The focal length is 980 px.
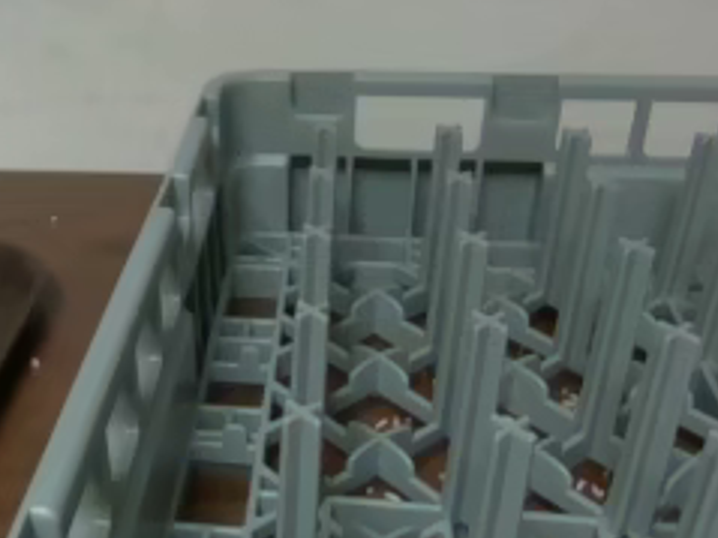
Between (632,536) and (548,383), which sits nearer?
(632,536)

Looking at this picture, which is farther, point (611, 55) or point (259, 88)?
point (611, 55)

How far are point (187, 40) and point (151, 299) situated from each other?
31.6 centimetres

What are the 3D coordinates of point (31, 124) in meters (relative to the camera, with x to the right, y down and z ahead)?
(-0.207, -0.093, 0.599)

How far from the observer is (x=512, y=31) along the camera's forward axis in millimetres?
584

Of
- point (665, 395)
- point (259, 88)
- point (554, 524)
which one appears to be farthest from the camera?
point (259, 88)

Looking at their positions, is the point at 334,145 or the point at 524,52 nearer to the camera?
the point at 334,145

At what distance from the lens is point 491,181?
50.4cm

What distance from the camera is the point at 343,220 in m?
0.50

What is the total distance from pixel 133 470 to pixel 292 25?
365 mm

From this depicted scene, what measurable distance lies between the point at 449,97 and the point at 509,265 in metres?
0.09

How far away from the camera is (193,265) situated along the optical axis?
1.242 feet

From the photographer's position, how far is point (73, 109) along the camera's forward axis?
0.59 metres

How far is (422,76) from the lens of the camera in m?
0.48

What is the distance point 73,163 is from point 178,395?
0.32 metres

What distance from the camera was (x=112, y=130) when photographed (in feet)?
1.97

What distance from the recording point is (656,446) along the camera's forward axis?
1.041ft

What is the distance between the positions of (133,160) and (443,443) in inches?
12.64

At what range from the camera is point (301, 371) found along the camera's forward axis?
36.3cm

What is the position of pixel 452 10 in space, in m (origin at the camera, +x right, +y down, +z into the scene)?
(0.049, -0.145, 0.577)

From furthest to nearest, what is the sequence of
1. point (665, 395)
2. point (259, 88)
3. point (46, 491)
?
point (259, 88)
point (665, 395)
point (46, 491)

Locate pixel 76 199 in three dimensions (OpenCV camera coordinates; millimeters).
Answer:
(-171, -43, 577)

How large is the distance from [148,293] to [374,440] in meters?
0.11
